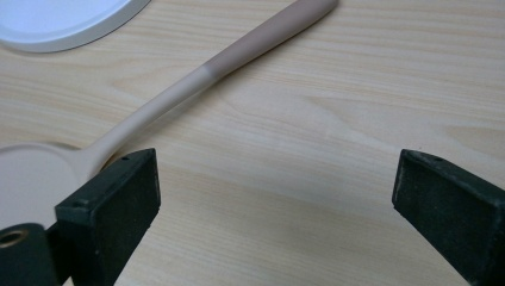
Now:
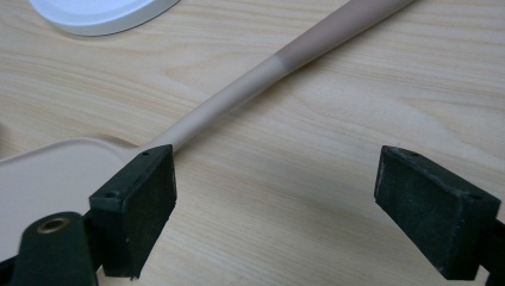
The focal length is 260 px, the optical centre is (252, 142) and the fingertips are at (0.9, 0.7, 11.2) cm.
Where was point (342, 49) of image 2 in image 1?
[260, 60]
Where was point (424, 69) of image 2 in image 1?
[324, 75]
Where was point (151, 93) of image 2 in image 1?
[97, 102]
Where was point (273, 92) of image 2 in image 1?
[205, 97]
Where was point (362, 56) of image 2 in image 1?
[277, 66]
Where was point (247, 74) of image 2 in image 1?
[181, 82]
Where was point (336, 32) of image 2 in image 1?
[254, 47]
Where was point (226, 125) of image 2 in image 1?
[165, 126]
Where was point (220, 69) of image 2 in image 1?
[160, 80]
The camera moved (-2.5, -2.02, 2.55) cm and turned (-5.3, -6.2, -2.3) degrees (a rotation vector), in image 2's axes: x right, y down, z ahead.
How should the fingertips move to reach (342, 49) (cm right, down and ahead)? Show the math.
Same point in image 1: (260, 60)
Lens distortion: small
Without the rotation = (260, 60) rotated by (5.3, 6.2, 2.3) degrees = (293, 33)
Parallax in x = 293 - 342 = -49 px
Pixels from centre = 293 - 252 = 41 px
Depth = (focal length × move right - pixels from centre × move ahead) / parallax = (260 × (-2.5) - 41 × 2.55) / (-49) = (-650 - 104.55) / (-49) = -754.55 / (-49) = 15.4 cm
Right of the camera = (x - centre x) × depth / focal length = (342 - 252) × 15.4 / 260 = 5.3 cm
Down from the camera = (y - centre y) × depth / focal length = (49 - 142) × 15.4 / 260 = -5.5 cm
Offset = (right, down, depth) - fingertips = (5.3, -5.5, 15.4) - (0.9, 0.7, 11.2) = (4.4, -6.2, 4.2) cm
Between the fingers? no
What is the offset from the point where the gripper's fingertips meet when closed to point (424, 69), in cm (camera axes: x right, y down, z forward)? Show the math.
Same point in image 1: (324, 75)
Lens distortion: small
Without the rotation = (324, 75) rotated by (5.3, 6.2, 2.3) degrees = (361, 49)
Parallax in x = 361 - 424 = -63 px
Pixels from centre = 361 - 252 = 109 px
Depth = (focal length × move right - pixels from centre × move ahead) / parallax = (260 × (-2.5) - 109 × 2.55) / (-63) = (-650 - 277.95) / (-63) = -927.95 / (-63) = 14.7 cm
Right of the camera ≈ 9.9 cm
Down from the camera ≈ -4.2 cm
Offset = (right, down, depth) - fingertips = (9.9, -4.2, 14.7) - (0.9, 0.7, 11.2) = (9.0, -4.9, 3.5) cm
Between the fingers? no
